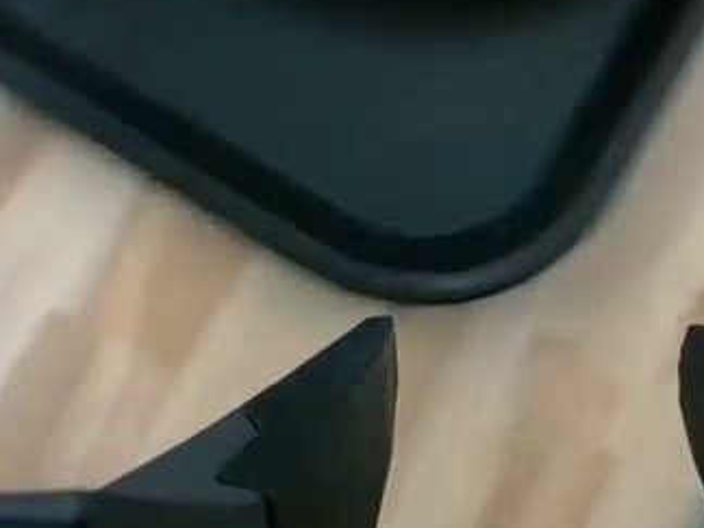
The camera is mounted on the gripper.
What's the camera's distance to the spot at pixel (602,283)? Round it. 22 cm
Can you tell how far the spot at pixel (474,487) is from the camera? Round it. 22 cm
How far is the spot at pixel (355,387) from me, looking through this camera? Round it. 8 cm
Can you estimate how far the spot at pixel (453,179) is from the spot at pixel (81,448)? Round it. 14 cm
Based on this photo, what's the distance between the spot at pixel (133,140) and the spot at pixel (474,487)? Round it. 15 cm
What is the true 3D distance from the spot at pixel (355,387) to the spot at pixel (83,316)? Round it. 16 cm
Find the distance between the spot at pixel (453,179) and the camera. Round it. 22 cm
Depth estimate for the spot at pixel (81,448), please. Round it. 22 cm
